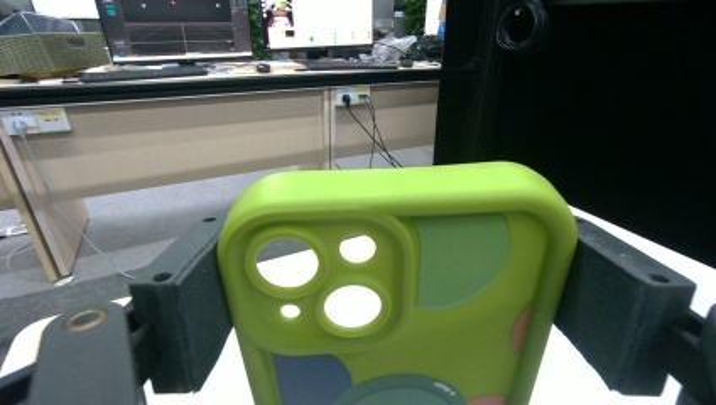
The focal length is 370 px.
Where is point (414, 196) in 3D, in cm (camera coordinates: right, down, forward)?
(1.1, -0.1, 7.1)

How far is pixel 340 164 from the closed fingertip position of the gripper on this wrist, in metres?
2.069

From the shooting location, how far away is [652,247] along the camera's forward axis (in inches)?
20.46

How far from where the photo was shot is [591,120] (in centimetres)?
116.3

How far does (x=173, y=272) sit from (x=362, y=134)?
6.060 feet

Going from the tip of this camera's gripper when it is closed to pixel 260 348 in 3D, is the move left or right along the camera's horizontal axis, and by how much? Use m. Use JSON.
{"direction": "left", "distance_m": 0.032}

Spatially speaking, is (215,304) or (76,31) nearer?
(215,304)

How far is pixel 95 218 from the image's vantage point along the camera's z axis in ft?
6.375

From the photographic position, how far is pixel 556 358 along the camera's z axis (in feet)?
1.176

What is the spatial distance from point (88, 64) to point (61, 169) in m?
0.473

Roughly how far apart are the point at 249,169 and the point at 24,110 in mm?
809

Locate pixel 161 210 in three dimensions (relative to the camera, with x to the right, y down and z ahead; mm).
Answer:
(-1108, 38, 2072)

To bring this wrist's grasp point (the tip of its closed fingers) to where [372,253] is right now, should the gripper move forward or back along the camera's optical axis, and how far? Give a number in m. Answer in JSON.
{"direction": "back", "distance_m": 0.039}

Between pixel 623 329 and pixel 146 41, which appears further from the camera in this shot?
pixel 146 41

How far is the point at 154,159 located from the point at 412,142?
1.267 metres

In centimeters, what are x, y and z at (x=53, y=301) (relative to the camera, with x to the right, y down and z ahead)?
(-112.8, 36.5, 135.2)

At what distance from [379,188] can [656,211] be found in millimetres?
1298

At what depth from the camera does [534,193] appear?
0.072 m

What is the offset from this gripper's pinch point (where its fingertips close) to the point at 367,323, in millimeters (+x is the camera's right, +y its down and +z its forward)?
(-7, 19, -33)

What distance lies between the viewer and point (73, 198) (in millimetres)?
1410

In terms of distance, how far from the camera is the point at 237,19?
70.03 inches

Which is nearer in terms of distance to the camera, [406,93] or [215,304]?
[215,304]

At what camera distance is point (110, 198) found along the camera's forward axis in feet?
7.107

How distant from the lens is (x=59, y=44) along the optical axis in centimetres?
136.7

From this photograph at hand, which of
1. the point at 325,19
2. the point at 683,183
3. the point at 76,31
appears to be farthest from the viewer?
the point at 325,19

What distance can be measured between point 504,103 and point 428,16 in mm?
1728

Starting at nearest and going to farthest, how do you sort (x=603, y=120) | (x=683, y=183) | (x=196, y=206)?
(x=683, y=183), (x=603, y=120), (x=196, y=206)
